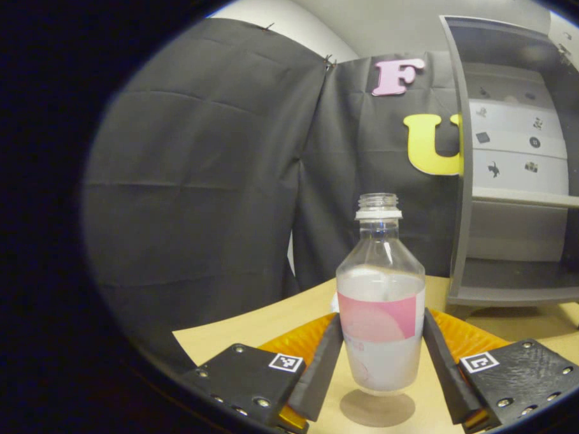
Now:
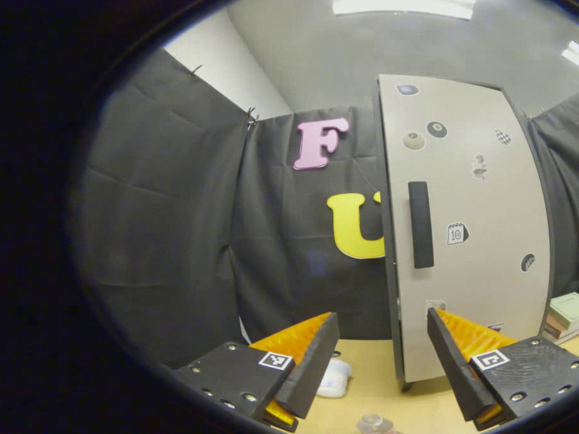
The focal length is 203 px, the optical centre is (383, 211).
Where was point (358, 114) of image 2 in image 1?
[433, 57]
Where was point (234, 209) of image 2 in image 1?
[309, 129]
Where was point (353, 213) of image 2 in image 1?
[429, 131]
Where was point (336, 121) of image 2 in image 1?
[413, 60]
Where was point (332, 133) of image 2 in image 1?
[409, 69]
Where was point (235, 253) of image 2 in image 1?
[305, 165]
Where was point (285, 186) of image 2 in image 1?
[363, 108]
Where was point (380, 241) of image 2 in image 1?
[455, 158]
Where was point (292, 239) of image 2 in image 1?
[365, 153]
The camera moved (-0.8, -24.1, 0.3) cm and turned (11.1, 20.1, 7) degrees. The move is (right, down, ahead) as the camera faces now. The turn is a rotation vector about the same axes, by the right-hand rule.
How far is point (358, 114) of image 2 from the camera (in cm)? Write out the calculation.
In image 1: (433, 57)
Lens distortion: too large to triangulate
Depth ≈ 105.2 cm
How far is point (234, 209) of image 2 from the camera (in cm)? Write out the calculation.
In image 1: (309, 129)
Lens distortion: too large to triangulate
Depth ≈ 82.9 cm
